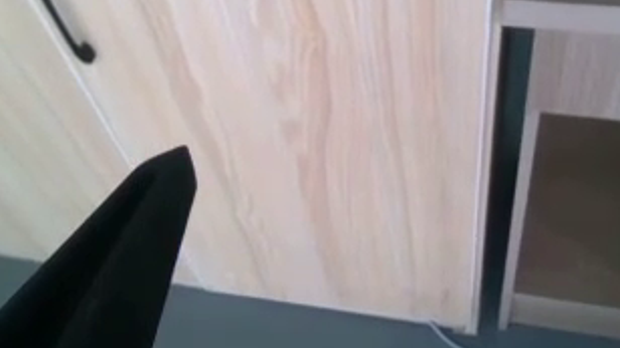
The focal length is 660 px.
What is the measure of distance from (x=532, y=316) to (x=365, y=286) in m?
0.282

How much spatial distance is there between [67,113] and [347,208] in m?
0.350

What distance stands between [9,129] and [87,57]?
24.8cm

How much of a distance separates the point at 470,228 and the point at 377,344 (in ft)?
1.266

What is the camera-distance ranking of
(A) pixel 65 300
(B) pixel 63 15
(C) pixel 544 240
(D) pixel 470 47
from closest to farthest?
(A) pixel 65 300 → (D) pixel 470 47 → (B) pixel 63 15 → (C) pixel 544 240

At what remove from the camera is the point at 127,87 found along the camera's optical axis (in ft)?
2.448

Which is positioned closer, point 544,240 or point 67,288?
point 67,288

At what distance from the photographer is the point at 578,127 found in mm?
1136

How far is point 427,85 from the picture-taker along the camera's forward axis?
0.624 meters

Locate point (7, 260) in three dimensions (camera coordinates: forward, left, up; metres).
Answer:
(1.320, 0.574, -0.167)

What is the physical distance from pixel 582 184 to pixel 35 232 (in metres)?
0.903

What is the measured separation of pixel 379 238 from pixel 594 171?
46.1 centimetres

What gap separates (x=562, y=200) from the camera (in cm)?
105.5

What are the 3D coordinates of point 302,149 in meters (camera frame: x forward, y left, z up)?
(0.751, 0.007, 0.026)

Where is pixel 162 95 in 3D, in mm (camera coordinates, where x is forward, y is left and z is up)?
(740, 159, 84)

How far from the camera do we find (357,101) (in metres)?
0.667

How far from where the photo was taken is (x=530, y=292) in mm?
964

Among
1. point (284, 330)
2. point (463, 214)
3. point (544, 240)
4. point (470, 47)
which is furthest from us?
point (284, 330)

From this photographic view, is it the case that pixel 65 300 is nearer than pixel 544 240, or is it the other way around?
pixel 65 300

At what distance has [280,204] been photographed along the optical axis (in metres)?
0.850

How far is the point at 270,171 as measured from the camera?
0.799 metres

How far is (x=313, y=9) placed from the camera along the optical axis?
1.938 feet
